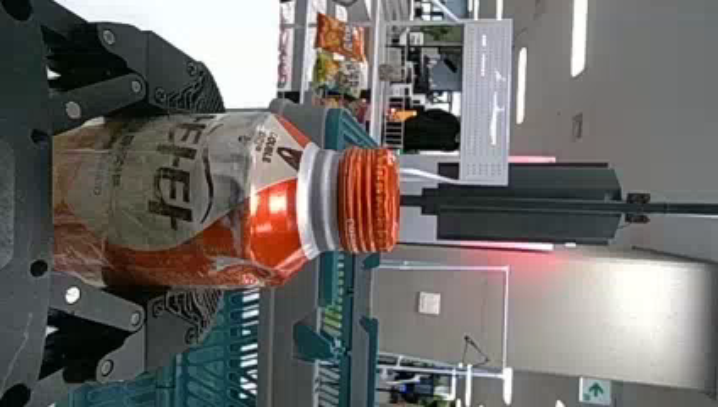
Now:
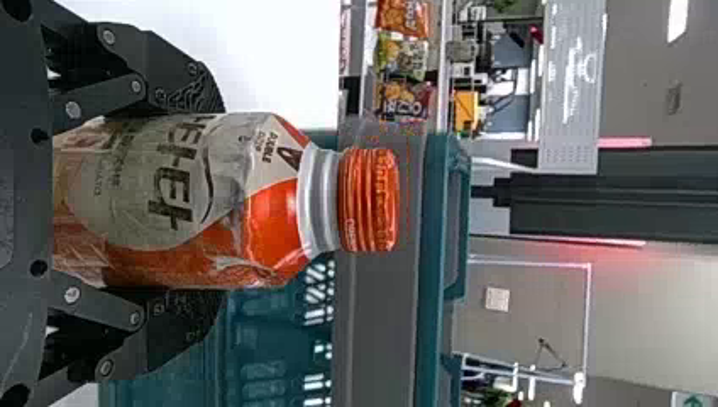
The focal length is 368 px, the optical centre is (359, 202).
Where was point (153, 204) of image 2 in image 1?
moved
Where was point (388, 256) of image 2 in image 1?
hidden
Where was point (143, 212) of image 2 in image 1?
moved
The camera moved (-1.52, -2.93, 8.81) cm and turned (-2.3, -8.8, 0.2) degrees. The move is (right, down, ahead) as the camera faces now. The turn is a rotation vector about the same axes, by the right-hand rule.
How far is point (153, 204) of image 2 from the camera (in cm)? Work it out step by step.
In image 1: it moved, so can't triangulate
Depth by eye ≈ 11.2 cm
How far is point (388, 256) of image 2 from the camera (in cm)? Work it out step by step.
In image 1: hidden, so can't triangulate
Depth by eye ≈ 24.2 cm
